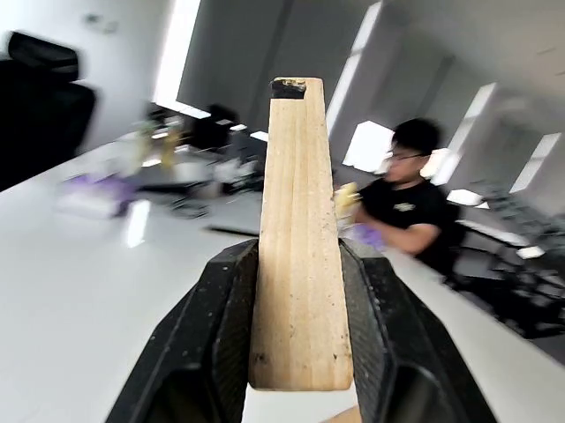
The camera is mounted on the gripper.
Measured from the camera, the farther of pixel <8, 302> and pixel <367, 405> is pixel <8, 302>.
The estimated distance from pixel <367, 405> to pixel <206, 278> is 5.1 cm.
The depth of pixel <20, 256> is 35.6 cm.
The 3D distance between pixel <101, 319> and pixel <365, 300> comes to 34.6 cm.
